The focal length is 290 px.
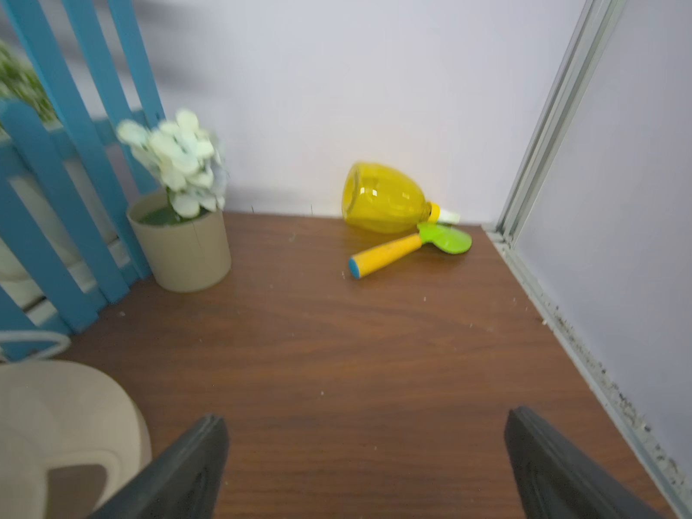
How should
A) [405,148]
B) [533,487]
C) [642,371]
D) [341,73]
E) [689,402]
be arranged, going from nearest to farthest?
[533,487]
[689,402]
[642,371]
[341,73]
[405,148]

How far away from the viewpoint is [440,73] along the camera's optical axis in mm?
385

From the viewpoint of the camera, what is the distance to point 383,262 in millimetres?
353

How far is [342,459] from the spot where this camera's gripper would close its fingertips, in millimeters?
136

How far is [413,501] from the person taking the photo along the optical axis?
0.19 metres

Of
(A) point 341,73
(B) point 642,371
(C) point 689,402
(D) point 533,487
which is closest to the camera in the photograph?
(D) point 533,487

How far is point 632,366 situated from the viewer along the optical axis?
0.30 meters

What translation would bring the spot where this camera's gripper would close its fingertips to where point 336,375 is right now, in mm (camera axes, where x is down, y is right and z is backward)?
(43, -10, -157)

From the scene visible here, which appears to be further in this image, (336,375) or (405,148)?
(405,148)

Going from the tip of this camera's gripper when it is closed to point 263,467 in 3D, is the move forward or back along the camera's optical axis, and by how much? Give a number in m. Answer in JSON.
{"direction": "forward", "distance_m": 0.104}

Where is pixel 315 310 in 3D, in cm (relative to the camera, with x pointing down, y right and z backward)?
(5.0, -3.1, -30.6)

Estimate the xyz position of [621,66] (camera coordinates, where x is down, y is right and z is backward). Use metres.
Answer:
(-0.209, 0.321, -0.331)

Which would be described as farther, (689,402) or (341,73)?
(341,73)

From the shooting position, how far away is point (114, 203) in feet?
0.93

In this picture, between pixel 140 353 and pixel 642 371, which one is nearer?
pixel 140 353

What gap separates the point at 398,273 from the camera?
0.36 metres

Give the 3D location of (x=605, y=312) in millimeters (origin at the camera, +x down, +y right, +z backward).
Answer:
(58, 307, -336)

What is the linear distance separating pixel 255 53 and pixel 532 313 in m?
0.44

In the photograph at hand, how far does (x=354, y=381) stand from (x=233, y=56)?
14.88 inches

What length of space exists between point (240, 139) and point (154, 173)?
17.8 cm

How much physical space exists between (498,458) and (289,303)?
220mm

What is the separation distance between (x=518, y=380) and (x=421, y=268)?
157 mm

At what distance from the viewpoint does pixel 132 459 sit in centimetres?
18.3

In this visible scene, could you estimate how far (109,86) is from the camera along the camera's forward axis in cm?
27.0

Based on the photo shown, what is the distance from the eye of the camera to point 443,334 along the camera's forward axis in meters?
0.29

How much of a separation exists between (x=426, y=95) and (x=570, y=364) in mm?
345

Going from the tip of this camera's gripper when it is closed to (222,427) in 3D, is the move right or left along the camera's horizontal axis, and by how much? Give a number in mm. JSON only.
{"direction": "left", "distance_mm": 45}
